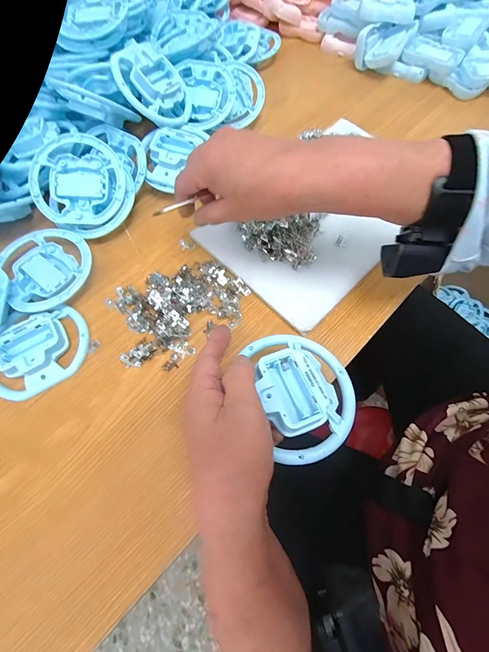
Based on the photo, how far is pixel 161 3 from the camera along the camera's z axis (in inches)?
20.05

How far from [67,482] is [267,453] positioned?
7.46 inches

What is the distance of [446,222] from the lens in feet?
0.797

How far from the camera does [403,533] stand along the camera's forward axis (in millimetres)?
284

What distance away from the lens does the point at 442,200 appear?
23.1cm

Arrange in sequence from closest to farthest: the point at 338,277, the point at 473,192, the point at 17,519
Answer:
the point at 473,192 < the point at 17,519 < the point at 338,277

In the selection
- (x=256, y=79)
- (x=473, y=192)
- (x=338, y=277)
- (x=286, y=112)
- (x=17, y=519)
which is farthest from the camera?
(x=286, y=112)

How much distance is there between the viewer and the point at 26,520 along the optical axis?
253mm

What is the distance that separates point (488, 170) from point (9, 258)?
1.501 feet

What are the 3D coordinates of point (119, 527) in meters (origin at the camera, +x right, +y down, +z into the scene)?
(-0.104, 0.167, 0.255)

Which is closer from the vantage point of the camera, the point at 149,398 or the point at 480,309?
the point at 149,398

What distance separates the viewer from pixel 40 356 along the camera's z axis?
0.297 meters

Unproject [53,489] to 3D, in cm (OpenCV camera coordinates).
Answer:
(-16.3, 13.9, 26.3)

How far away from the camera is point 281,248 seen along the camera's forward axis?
1.148ft

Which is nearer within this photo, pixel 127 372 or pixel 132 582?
pixel 132 582

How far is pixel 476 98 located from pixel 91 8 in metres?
0.607

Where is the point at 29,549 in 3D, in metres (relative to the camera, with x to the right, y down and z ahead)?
(-0.173, 0.180, 0.247)

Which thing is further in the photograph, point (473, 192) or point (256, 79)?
point (256, 79)

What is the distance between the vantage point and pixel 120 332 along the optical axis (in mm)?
325

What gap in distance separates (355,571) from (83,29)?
0.692 metres

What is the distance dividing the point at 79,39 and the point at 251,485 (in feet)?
1.960

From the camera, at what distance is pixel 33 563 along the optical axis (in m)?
0.246

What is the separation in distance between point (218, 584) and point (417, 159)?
0.305 metres
